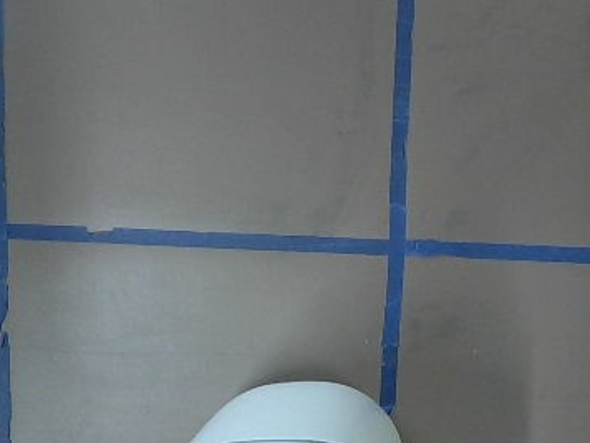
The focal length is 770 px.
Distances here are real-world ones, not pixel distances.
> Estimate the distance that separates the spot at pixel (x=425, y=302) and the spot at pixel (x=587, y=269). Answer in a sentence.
The spot at pixel (x=425, y=302) and the spot at pixel (x=587, y=269) are 10.0 cm apart.
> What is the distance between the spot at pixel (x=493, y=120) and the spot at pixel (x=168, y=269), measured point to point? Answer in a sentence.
The straight-line distance between the spot at pixel (x=493, y=120) and the spot at pixel (x=168, y=269) is 21.6 cm.
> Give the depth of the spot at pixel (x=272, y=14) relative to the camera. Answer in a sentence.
Along the camera's viewing axis, the spot at pixel (x=272, y=14) is 45.6 cm out.
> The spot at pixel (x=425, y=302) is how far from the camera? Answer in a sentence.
In camera coordinates, the spot at pixel (x=425, y=302) has a depth of 46.1 cm.
